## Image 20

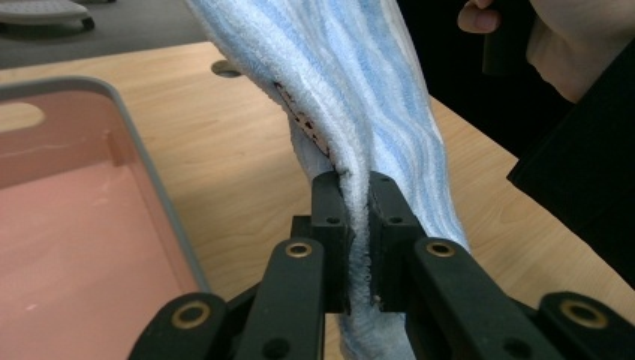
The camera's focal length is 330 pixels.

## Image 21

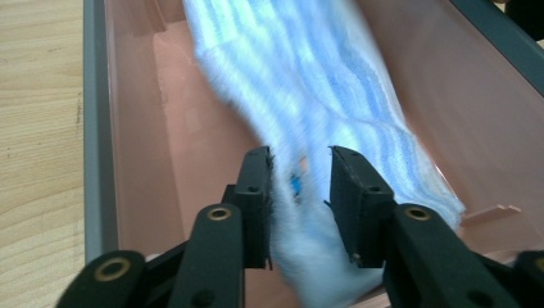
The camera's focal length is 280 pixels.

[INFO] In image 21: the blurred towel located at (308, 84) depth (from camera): 19.3 cm
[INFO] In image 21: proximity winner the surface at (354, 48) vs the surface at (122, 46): the surface at (122, 46)
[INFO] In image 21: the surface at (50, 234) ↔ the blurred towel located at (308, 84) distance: 18.7 cm
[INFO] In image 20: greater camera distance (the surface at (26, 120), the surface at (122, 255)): the surface at (26, 120)
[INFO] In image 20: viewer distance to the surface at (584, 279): 30.9 cm
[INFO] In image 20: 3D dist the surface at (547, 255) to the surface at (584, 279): 3.6 cm
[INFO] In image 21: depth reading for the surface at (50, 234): 16.5 cm
